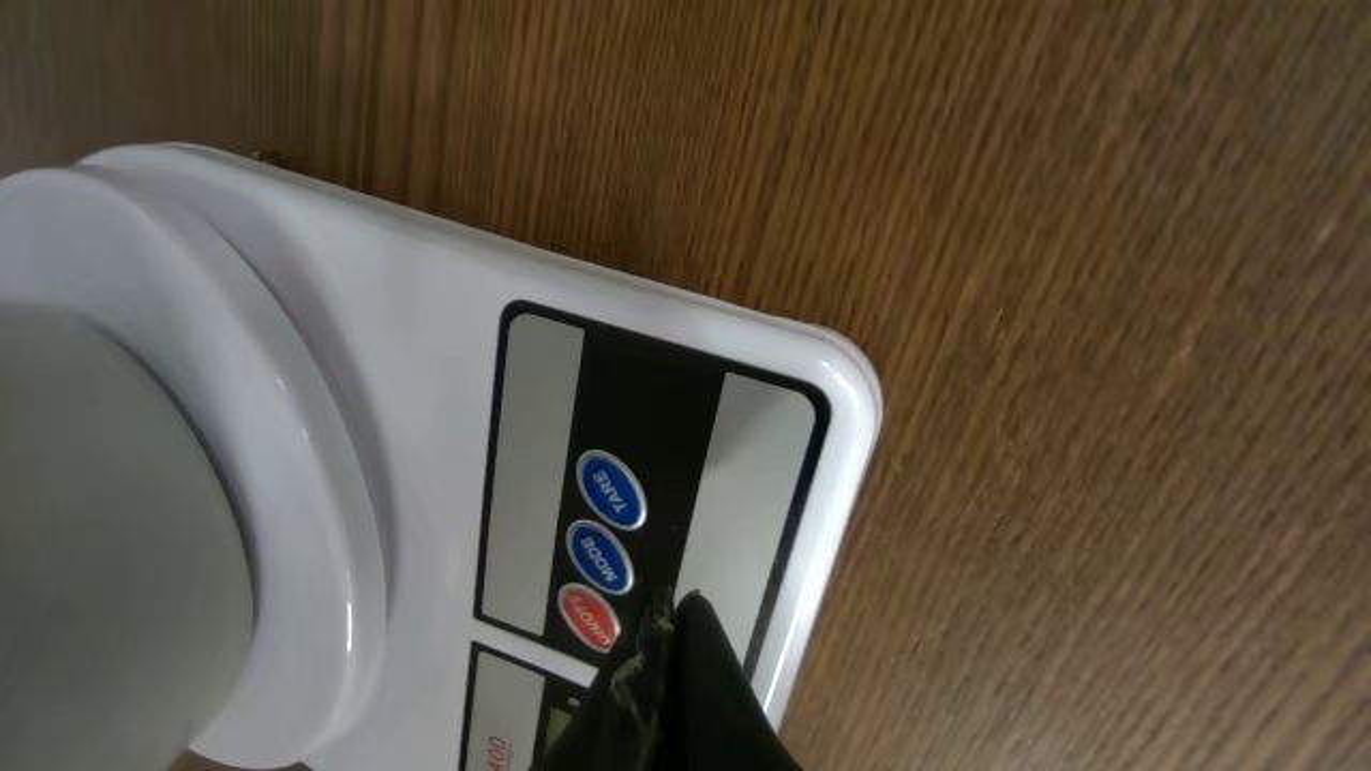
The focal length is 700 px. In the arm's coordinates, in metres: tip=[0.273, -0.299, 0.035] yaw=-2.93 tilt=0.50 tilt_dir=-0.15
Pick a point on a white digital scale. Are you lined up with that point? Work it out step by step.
White digital scale: at (525, 440)
Where the gripper would land: (746, 554)
Error right in the picture ≈ -0.041 m
Error up in the picture ≈ 0.016 m
Picture right, in the arm's axes = (cos(yaw), sin(yaw)) = (cos(-2.93), sin(-2.93)) = (-0.978, -0.210)
Picture up, in the arm's axes = (-sin(yaw), cos(yaw)) = (0.210, -0.978)
Move = error right * picture right + error up * picture up = -0.041 * (-0.978, -0.210) + 0.016 * (0.210, -0.978) = (0.043, -0.007) m
New position = tip + move = (0.273, -0.299) + (0.043, -0.007) = (0.316, -0.306) m
Length of the move = sqrt(0.043^2 + (-0.007)^2) = 0.044 m
Lined up (within 0.02 m)? 0.044 >= 0.02, so no
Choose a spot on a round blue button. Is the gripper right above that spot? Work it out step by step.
Round blue button: at (611, 491)
Where the gripper would land: (746, 554)
Error right in the picture ≈ -0.024 m
Error up in the picture ≈ 0.008 m
Picture right, in the arm's axes = (cos(yaw), sin(yaw)) = (cos(-2.93), sin(-2.93)) = (-0.978, -0.210)
Picture up, in the arm's axes = (-sin(yaw), cos(yaw)) = (0.210, -0.978)
Move = error right * picture right + error up * picture up = -0.024 * (-0.978, -0.210) + 0.008 * (0.210, -0.978) = (0.025, -0.003) m
New position = tip + move = (0.273, -0.299) + (0.025, -0.003) = (0.298, -0.302) m
Length of the move = sqrt(0.025^2 + (-0.003)^2) = 0.025 m
Lined up (within 0.02 m)? 0.025 >= 0.02, so no
